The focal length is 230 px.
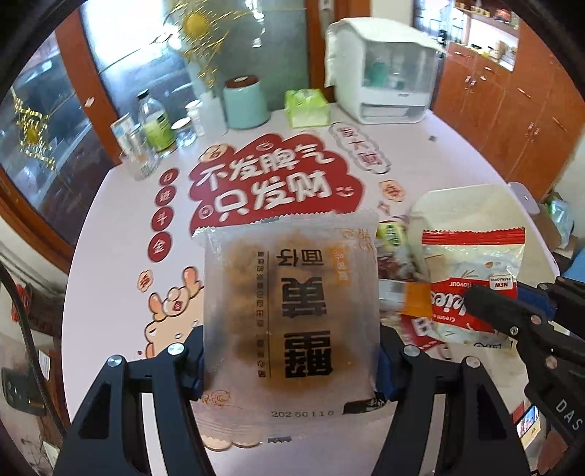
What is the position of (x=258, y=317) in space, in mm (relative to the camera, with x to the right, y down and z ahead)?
(-12, 25, 78)

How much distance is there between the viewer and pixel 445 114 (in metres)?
1.48

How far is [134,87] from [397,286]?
766mm

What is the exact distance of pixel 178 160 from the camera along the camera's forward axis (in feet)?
1.60

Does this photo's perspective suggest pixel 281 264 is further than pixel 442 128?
No

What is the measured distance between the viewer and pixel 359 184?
15.41 inches

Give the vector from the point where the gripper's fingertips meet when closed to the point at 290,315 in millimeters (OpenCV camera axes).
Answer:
(0, -11, -52)

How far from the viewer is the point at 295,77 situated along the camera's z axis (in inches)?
21.03

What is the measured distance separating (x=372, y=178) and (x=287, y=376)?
15.98 inches

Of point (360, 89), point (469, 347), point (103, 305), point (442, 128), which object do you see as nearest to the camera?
point (469, 347)

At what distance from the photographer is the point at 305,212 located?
0.36 metres

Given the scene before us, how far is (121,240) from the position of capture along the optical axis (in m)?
0.37

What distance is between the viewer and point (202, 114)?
0.47 meters

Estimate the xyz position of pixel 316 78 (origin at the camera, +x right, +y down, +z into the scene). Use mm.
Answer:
(77, -507, 532)

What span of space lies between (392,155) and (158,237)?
51.2 centimetres

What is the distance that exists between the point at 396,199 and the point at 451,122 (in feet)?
6.65

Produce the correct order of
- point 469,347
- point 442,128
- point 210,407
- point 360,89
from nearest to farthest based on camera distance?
point 210,407
point 469,347
point 360,89
point 442,128

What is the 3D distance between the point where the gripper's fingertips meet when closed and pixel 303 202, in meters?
0.27

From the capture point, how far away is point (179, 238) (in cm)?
35.8

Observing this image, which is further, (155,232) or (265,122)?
(265,122)

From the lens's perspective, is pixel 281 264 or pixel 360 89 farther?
pixel 360 89

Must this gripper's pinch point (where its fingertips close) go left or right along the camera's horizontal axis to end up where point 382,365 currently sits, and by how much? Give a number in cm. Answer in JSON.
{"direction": "right", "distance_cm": 3.4}

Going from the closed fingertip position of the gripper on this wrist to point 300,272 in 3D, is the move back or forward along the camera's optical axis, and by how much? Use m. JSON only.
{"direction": "back", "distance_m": 0.045}

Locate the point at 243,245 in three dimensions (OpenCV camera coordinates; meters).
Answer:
(-0.019, -0.001, 0.089)

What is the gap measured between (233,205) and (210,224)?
0.179ft

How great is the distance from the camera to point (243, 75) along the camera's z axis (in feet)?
1.47

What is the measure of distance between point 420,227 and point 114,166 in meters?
0.86
